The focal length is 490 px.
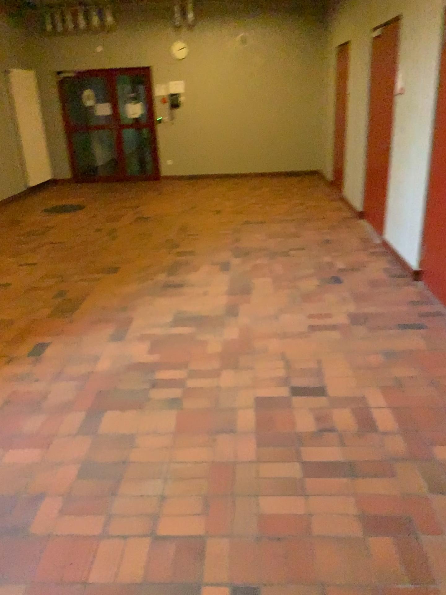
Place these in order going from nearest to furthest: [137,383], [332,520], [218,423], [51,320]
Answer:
1. [332,520]
2. [218,423]
3. [137,383]
4. [51,320]

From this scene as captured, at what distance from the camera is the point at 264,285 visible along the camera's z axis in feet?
14.2

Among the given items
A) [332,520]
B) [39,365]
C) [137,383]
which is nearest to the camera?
[332,520]

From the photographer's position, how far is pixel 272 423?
8.22 ft

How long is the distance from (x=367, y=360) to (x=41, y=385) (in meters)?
1.97

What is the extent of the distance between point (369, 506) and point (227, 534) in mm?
579

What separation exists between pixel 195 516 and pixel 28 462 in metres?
0.87

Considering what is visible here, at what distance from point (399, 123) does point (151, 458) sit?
3.66 meters

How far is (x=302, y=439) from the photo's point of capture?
2.38m

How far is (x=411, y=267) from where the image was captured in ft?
14.2

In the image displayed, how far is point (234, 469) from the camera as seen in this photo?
7.25ft

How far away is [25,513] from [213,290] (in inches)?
99.2

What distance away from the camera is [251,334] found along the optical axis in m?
3.43

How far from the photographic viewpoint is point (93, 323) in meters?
3.69

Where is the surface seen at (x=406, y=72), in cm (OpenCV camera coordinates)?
(159, -189, 426)

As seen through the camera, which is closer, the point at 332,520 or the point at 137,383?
the point at 332,520

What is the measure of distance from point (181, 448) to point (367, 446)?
87 cm

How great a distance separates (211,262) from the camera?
497cm

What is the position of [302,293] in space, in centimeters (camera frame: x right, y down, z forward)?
(67, 2, 412)

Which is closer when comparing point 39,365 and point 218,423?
point 218,423

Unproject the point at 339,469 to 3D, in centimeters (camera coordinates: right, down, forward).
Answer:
(51, 78, 217)

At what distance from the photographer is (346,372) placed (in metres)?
2.93

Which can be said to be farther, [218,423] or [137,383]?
[137,383]
